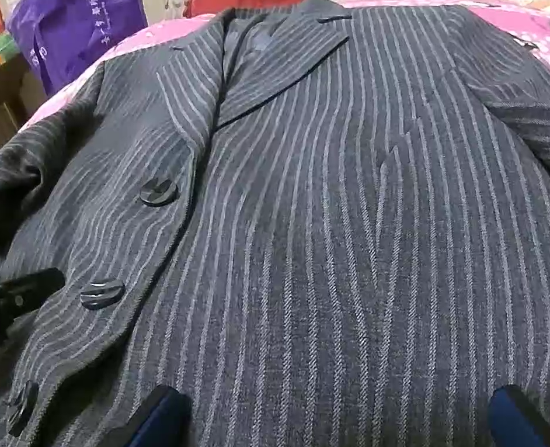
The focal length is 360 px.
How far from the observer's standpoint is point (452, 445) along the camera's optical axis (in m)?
0.079

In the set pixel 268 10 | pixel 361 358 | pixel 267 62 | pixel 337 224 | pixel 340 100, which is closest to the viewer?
pixel 361 358

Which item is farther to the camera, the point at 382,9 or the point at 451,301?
the point at 382,9

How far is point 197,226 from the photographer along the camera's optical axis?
16.5 cm

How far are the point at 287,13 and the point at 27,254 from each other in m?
0.314

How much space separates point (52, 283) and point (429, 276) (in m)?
0.184

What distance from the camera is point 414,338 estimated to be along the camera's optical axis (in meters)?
0.104

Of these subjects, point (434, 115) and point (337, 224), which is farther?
point (434, 115)

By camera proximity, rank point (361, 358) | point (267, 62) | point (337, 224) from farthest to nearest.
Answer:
point (267, 62) > point (337, 224) > point (361, 358)

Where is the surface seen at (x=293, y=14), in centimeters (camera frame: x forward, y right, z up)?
(30.4, 1.0, 20.1)

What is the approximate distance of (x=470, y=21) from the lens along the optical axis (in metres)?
0.219

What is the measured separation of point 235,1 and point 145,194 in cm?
82.4

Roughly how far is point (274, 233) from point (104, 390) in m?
0.091

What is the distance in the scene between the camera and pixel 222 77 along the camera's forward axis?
0.936 feet

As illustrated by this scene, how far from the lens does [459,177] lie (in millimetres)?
142

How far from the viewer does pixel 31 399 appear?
0.089 meters

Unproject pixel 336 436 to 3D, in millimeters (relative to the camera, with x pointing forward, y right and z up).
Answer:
(89, 16, -60)

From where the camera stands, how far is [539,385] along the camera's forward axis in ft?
0.256

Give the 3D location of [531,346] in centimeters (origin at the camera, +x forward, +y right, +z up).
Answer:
(8.6, 7.9, -3.6)

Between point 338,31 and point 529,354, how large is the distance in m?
0.274

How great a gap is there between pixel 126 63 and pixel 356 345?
39.2cm

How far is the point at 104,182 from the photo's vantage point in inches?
8.83

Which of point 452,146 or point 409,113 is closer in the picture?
point 452,146
